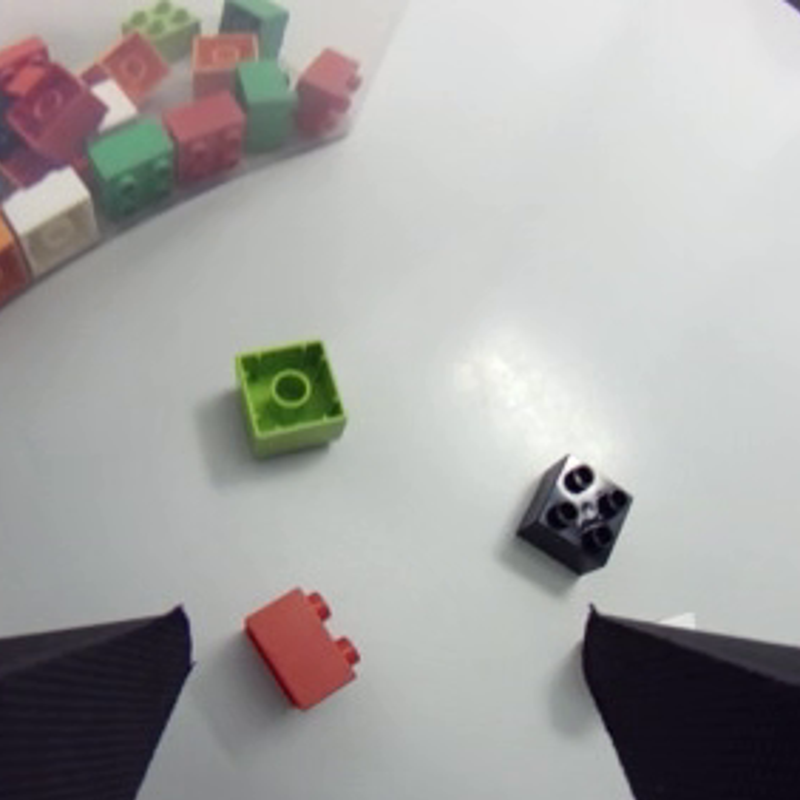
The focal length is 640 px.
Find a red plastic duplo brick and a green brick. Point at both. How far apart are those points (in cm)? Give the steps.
Red plastic duplo brick: at (307, 656), depth ≈ 17.7 cm
Green brick: at (293, 412), depth ≈ 21.5 cm
Offset across the image ≈ 7.3 cm
Depth offset = 21.5 − 17.7 = 3.8 cm
Total distance = √(offset across the image² + depth offset²) = √(7.3² + 3.8²) = 8.2 cm
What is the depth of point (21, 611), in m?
0.19
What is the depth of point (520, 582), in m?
0.23
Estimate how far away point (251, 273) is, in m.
0.25
